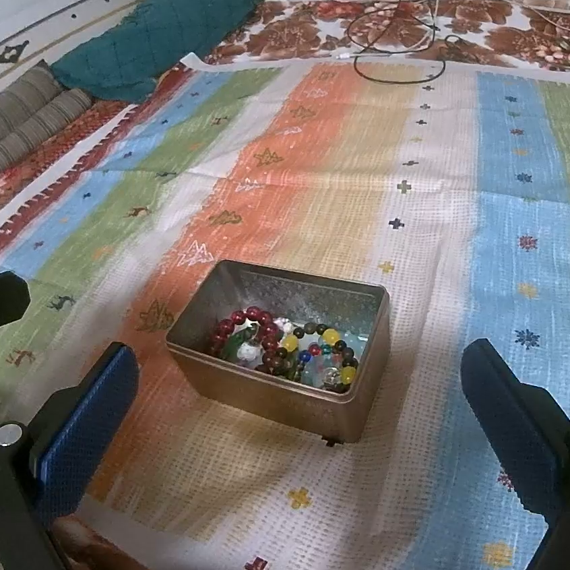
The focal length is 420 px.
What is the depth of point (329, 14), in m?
1.001
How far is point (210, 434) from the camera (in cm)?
28.3
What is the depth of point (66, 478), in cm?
6.6
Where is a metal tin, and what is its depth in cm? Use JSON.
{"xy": [358, 307], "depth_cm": 31.1}
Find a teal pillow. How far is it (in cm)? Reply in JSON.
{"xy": [193, 9], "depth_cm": 97.1}
